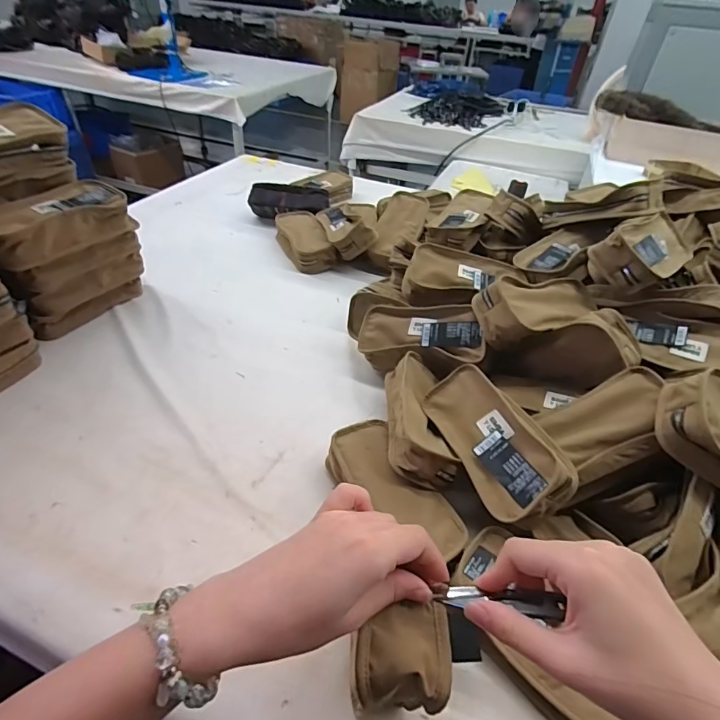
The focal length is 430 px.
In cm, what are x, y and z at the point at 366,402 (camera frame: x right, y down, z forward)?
(0.9, 6.2, 62.3)

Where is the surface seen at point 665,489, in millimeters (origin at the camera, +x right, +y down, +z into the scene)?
(322, 136, 449)

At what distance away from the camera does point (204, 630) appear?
21.2 cm

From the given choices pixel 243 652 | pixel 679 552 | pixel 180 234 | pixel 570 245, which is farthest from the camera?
pixel 180 234

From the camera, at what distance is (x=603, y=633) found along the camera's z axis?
0.670 feet

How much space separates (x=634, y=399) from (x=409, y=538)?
35.2 cm

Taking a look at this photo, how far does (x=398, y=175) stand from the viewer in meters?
2.183

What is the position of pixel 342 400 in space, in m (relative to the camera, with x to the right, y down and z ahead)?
(-0.025, 0.059, 0.620)

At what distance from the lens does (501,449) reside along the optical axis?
1.480 ft

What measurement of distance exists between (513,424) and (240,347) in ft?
1.425

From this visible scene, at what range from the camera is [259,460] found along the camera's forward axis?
537 mm

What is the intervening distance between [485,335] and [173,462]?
0.421 metres

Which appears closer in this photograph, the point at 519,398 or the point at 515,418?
the point at 515,418

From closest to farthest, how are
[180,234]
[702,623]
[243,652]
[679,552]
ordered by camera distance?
[243,652], [702,623], [679,552], [180,234]

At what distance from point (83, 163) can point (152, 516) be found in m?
2.560

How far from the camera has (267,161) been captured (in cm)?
132.6

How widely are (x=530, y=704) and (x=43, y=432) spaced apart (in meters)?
0.611

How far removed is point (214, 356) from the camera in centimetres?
66.9

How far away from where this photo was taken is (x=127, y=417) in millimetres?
562

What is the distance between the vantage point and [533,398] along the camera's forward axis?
1.794 ft

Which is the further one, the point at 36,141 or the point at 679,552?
the point at 36,141

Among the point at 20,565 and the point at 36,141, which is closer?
the point at 20,565

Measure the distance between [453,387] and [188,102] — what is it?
7.789ft
